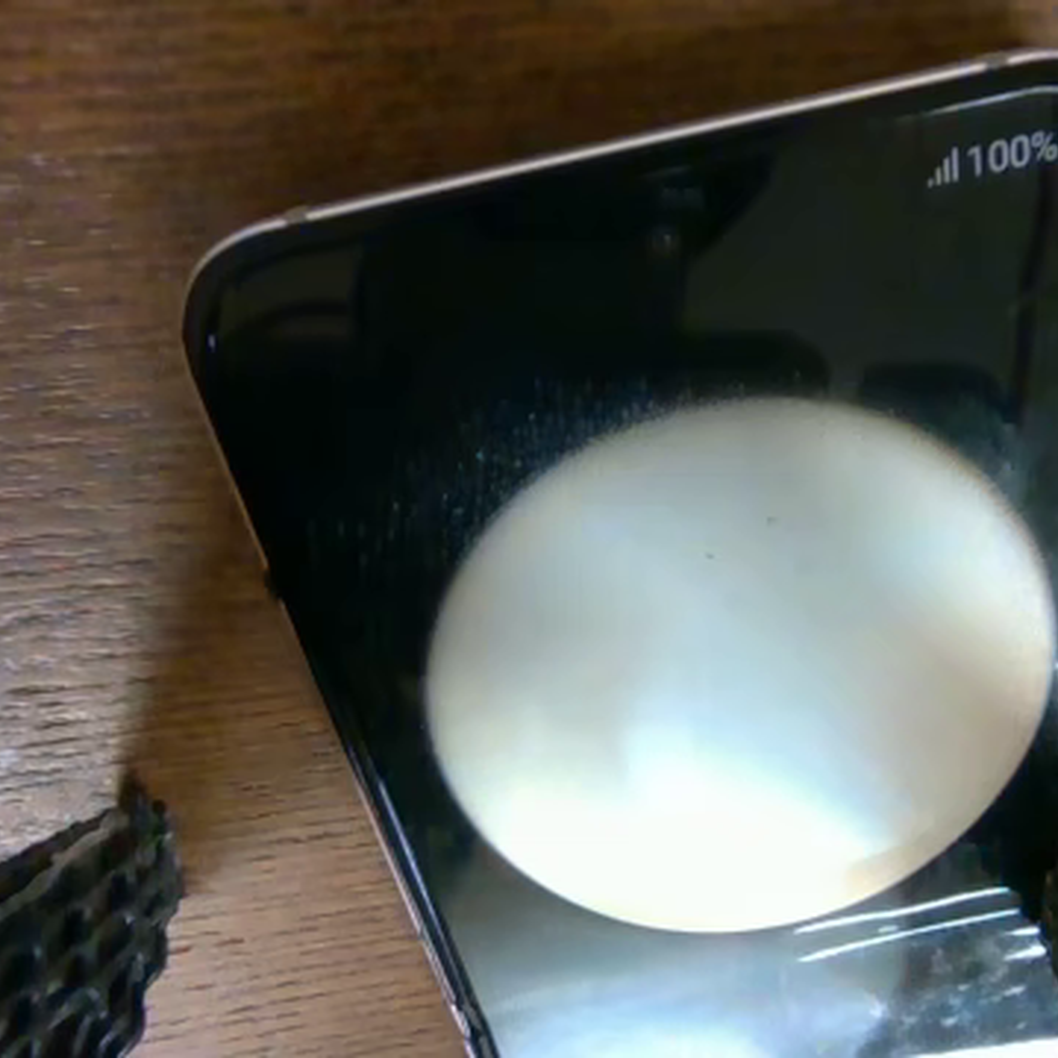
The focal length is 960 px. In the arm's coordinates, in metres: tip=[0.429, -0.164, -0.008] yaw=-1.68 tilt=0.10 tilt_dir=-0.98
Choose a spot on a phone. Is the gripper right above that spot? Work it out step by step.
Phone: pixel (868, 245)
Where the gripper would land: (621, 869)
Gap right in the image ≈ 0.019 m
Gap up in the image ≈ 0.059 m
Image right, in the arm's axes = (cos(yaw), sin(yaw)) = (cos(-1.68), sin(-1.68)) = (-0.109, -0.994)
Image up, in the arm's axes = (-sin(yaw), cos(yaw)) = (0.994, -0.109)
Move = gap right × image right + gap up × image up = 0.019 × (-0.109, -0.994) + 0.059 × (0.994, -0.109) = (0.057, -0.025) m
New position = tip + move = (0.429, -0.164) + (0.057, -0.025) = (0.486, -0.189) m
Distance to move = √(0.057² + (-0.025)²) = 0.062 m
Lined up (within 0.02 m)? 0.062 ≥ 0.02, so no
